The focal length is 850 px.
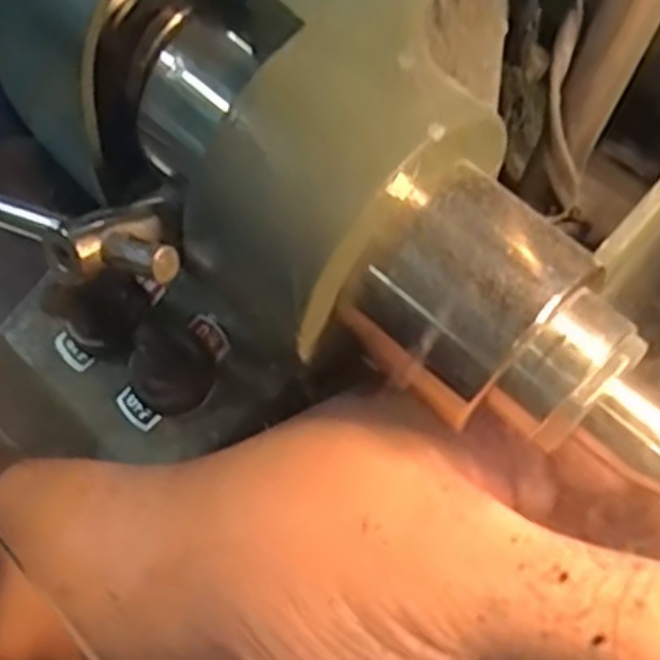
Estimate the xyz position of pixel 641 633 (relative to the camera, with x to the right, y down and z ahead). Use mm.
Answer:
(51, 50, 135)

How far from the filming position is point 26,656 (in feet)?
0.54

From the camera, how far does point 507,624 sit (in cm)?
13.7

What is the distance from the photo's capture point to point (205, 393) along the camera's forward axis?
199mm

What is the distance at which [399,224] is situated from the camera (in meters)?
0.15

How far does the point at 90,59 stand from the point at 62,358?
75 mm

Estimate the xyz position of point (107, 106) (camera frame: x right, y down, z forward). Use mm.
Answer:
(-42, -40, 168)

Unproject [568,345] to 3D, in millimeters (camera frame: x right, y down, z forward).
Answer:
(37, 3, 136)

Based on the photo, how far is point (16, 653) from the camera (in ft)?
0.53

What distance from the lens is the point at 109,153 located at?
6.78 inches

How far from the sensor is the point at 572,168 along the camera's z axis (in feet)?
0.67

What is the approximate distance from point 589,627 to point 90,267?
0.10 metres

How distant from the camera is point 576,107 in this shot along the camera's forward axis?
194mm

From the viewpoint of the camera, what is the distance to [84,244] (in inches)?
5.83
